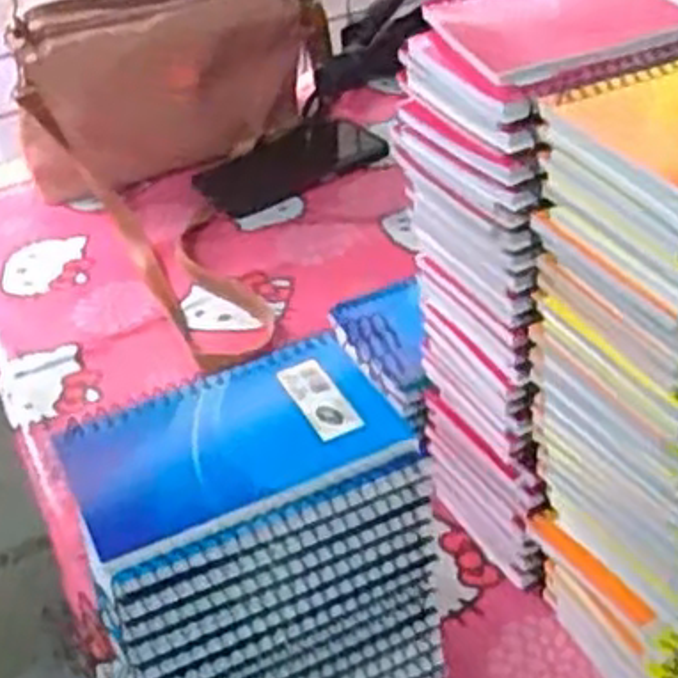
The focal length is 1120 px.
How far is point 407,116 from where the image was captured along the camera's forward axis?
1.619 feet

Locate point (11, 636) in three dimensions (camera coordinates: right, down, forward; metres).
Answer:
(-0.337, 0.303, 1.175)

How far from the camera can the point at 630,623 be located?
0.51 meters

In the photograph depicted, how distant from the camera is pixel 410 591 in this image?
0.49m

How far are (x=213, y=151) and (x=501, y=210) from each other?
557mm

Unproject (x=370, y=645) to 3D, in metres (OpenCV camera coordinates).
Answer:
(0.013, 0.131, 0.498)

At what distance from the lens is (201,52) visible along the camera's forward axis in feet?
2.96

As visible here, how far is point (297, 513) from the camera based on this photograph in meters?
0.44

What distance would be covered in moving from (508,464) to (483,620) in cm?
8.2

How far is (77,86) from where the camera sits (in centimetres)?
90.3

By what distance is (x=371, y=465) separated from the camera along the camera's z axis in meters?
0.45

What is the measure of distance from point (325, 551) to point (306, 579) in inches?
0.58

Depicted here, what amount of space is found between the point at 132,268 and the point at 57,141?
0.13 meters

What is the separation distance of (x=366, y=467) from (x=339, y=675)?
0.11m

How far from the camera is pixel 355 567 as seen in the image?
1.530ft

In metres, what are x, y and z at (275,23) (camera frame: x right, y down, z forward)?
(-0.053, -0.266, 0.923)

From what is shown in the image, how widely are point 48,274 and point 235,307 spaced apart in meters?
0.17

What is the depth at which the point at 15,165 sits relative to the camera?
40.65 inches
